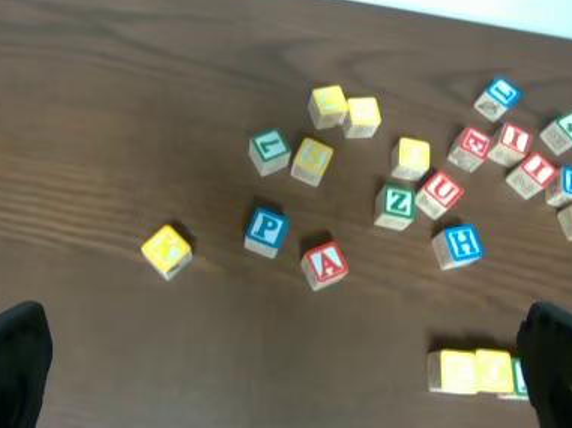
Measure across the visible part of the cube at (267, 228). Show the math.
Real span ≈ 3.9 cm
Edge pixels: (257, 253), (274, 213)
Span in the image = √((274 - 257)² + (253 - 213)²) = 43 px
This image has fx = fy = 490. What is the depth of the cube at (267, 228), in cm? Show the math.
Depth = focal length · real span / span in the image = 490 · 3.9 / 43 = 44.4 cm
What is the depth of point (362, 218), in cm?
47.1
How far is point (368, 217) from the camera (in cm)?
47.3
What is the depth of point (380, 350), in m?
0.419
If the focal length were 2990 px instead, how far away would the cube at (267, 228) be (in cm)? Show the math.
Depth = focal length · real span / span in the image = 2990 · 3.9 / 43 = 271.2 cm
